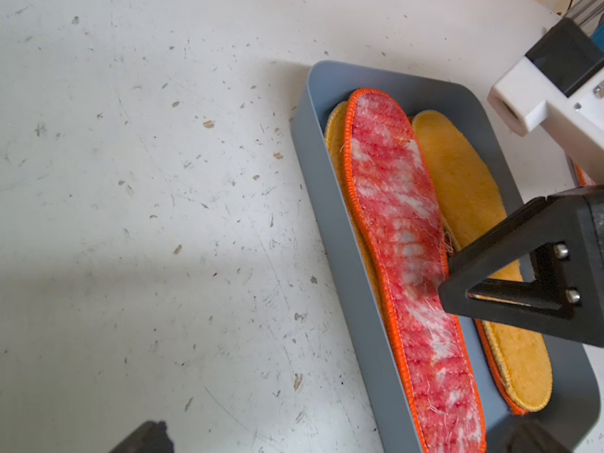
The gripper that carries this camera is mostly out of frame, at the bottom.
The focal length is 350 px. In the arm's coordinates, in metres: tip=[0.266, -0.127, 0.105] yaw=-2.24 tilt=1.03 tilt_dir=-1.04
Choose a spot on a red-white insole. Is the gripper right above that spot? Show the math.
Red-white insole: pixel (407, 252)
Where the gripper would land: (238, 433)
Gap right in the image ≈ 0.074 m
Gap up in the image ≈ 0.087 m
Image right, in the arm's axes = (cos(yaw), sin(yaw)) = (cos(-2.24), sin(-2.24)) = (-0.620, -0.784)
Image up, in the arm's axes = (-sin(yaw), cos(yaw)) = (0.784, -0.620)
Move = gap right × image right + gap up × image up = 0.074 × (-0.620, -0.784) + 0.087 × (0.784, -0.620) = (0.022, -0.112) m
Target = tip + move = (0.266, -0.127) + (0.022, -0.112) = (0.288, -0.239) m
Distance to move = √(0.022² + (-0.112)²) = 0.114 m
Lined up (within 0.02 m)? 0.114 ≥ 0.02, so no
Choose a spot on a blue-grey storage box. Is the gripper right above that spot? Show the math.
Blue-grey storage box: pixel (331, 210)
Where the gripper would land: (238, 433)
Gap right in the image ≈ 0.033 m
Gap up in the image ≈ 0.110 m
Image right, in the arm's axes = (cos(yaw), sin(yaw)) = (cos(-2.24), sin(-2.24)) = (-0.620, -0.784)
Image up, in the arm's axes = (-sin(yaw), cos(yaw)) = (0.784, -0.620)
Move = gap right × image right + gap up × image up = 0.033 × (-0.620, -0.784) + 0.110 × (0.784, -0.620) = (0.066, -0.094) m
Target = tip + move = (0.266, -0.127) + (0.066, -0.094) = (0.332, -0.221) m
Distance to move = √(0.066² + (-0.094)²) = 0.115 m
Lined up (within 0.02 m)? 0.115 ≥ 0.02, so no
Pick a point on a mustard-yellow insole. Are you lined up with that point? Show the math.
Mustard-yellow insole: pixel (460, 181)
Where the gripper would land: (238, 433)
Gap right in the image ≈ 0.148 m
Gap up in the image ≈ 0.166 m
Image right, in the arm's axes = (cos(yaw), sin(yaw)) = (cos(-2.24), sin(-2.24)) = (-0.620, -0.784)
Image up, in the arm's axes = (-sin(yaw), cos(yaw)) = (0.784, -0.620)
Move = gap right × image right + gap up × image up = 0.148 × (-0.620, -0.784) + 0.166 × (0.784, -0.620) = (0.038, -0.219) m
Target = tip + move = (0.266, -0.127) + (0.038, -0.219) = (0.304, -0.346) m
Distance to move = √(0.038² + (-0.219)²) = 0.222 m
Lined up (within 0.02 m)? 0.222 ≥ 0.02, so no
